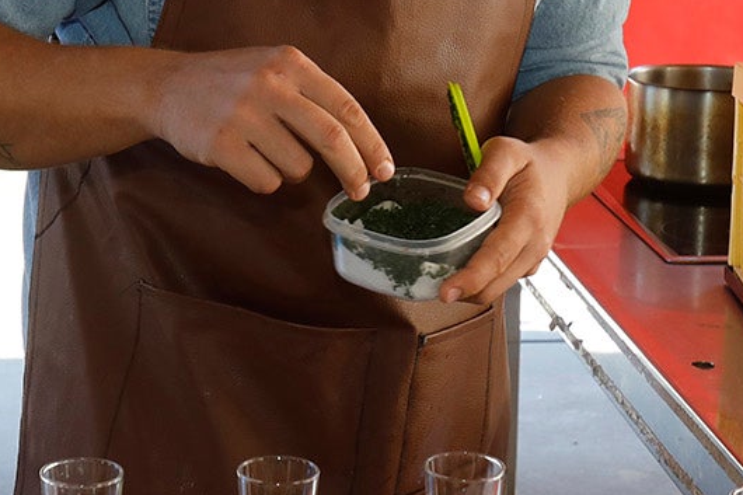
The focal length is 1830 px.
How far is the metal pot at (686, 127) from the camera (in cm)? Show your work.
Edge pixels: (681, 64), (681, 188)
Real span ≈ 19.4 cm
Apparent span = 188 - 64 = 124 px
Distance = focal length · real span / apparent span = 1830 · 19.4 / 124 = 286.3 cm
